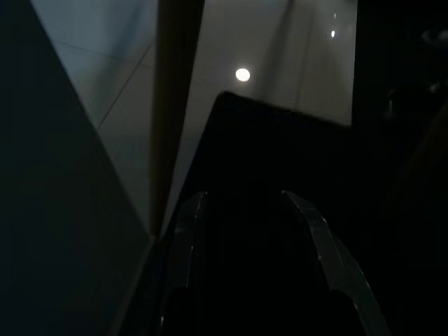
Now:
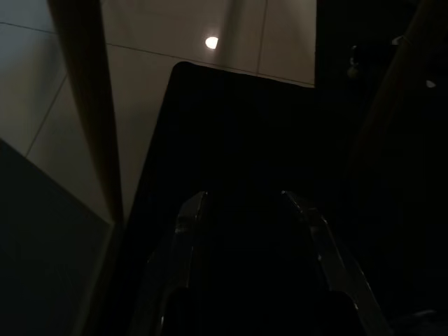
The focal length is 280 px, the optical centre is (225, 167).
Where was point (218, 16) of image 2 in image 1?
[261, 52]
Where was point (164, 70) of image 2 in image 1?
[207, 98]
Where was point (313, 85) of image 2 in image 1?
[349, 124]
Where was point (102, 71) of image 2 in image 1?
[182, 99]
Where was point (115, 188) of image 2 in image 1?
[162, 205]
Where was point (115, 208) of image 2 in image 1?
[156, 224]
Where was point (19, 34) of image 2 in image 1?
[82, 56]
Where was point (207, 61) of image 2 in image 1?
[248, 93]
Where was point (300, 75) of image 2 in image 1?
[337, 113]
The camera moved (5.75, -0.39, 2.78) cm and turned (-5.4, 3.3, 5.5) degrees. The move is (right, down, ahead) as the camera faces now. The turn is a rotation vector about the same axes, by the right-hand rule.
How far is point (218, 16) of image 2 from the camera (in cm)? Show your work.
Same point in image 1: (261, 52)
Lens distortion: small
With the camera's turn undone = (261, 52) rotated by (5.4, -3.3, -5.5) degrees = (233, 18)
Shift in x = 233 - 218 = 15 px
Pixels from centre = 233 - 225 = 8 px
Depth = (focal length * move right - pixels from centre * move ahead) / shift = (280 * 5.75 - 8 * 2.78) / 15 = (1610 - 22.24) / 15 = 1587.76 / 15 = 105.9 cm
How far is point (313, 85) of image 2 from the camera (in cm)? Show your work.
Same point in image 1: (349, 124)
Lens distortion: small
With the camera's turn undone = (349, 124) rotated by (5.4, -3.3, -5.5) degrees = (327, 87)
Shift in x = 327 - 313 = 14 px
Pixels from centre = 327 - 225 = 102 px
Depth = (focal length * move right - pixels from centre * move ahead) / shift = (280 * 5.75 - 102 * 2.78) / 14 = (1610 - 283.56) / 14 = 1326.44 / 14 = 94.7 cm
